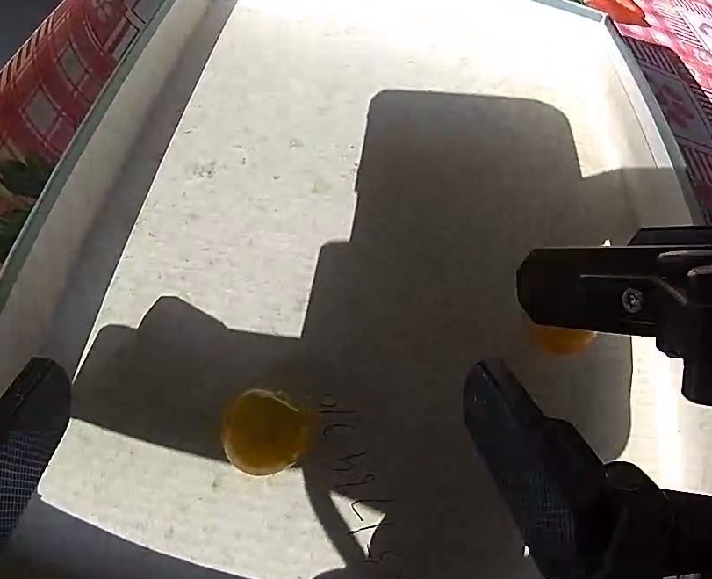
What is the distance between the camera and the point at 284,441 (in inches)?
4.74

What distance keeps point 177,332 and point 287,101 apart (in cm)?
10.6

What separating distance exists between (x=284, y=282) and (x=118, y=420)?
62mm

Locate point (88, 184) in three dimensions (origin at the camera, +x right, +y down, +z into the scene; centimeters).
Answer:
(-8.0, -3.0, 14.6)

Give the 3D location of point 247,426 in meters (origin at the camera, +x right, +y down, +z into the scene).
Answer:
(-0.024, 0.031, 0.118)

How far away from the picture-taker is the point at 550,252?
136mm

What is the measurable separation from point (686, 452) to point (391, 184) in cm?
13.8

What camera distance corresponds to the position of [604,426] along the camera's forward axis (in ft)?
0.497

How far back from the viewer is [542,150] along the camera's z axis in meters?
0.212

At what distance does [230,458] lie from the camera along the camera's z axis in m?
0.118

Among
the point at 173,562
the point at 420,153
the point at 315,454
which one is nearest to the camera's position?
the point at 173,562

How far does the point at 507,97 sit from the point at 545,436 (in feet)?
0.595

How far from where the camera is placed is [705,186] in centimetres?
22.4

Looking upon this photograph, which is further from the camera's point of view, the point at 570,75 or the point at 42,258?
the point at 570,75

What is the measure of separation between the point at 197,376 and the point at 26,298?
0.163 ft

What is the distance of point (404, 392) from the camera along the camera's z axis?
14.7 centimetres

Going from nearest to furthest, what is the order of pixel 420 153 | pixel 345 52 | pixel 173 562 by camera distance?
pixel 173 562
pixel 420 153
pixel 345 52

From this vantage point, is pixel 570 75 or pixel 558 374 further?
pixel 570 75

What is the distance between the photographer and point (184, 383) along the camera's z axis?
0.138 metres

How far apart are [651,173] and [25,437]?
0.223m

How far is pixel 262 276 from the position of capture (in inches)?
6.24

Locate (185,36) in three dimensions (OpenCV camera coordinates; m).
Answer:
(-0.072, -0.109, 0.207)

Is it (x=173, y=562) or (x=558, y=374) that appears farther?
(x=558, y=374)
